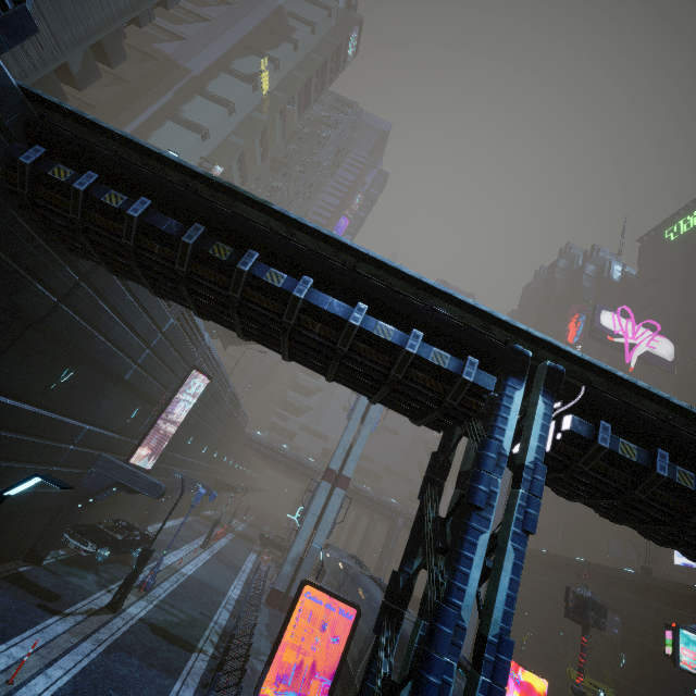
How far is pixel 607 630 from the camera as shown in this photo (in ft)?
93.7

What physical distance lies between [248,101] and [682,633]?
209 feet

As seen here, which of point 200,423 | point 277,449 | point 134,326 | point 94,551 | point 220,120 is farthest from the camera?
point 277,449

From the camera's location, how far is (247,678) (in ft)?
48.6

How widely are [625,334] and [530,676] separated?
155 ft

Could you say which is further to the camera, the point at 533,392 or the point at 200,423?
the point at 200,423

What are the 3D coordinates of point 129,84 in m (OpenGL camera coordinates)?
(-27.57, 33.34, -44.00)

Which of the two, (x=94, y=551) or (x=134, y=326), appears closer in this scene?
(x=134, y=326)

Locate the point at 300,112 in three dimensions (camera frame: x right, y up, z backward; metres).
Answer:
(-7.93, 39.45, -58.31)

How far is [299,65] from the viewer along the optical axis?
55625mm

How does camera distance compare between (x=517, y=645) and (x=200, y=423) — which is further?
(x=517, y=645)

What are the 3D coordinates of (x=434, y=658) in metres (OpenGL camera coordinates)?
(1.35, -4.87, -5.45)

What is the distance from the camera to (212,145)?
4559 cm

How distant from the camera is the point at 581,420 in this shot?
754 centimetres

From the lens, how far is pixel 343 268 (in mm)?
7727

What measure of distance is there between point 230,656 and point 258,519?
64670 mm

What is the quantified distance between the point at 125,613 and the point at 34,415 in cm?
970

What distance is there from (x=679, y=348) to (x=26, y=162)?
75.5 m

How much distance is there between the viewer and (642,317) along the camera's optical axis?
65.2m

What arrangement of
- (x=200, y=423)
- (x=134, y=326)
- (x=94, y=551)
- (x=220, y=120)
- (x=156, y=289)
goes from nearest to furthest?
(x=156, y=289) → (x=134, y=326) → (x=94, y=551) → (x=200, y=423) → (x=220, y=120)

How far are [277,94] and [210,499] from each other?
5697 centimetres

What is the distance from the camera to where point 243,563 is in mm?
32375

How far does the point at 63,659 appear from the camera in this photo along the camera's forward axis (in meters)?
11.0
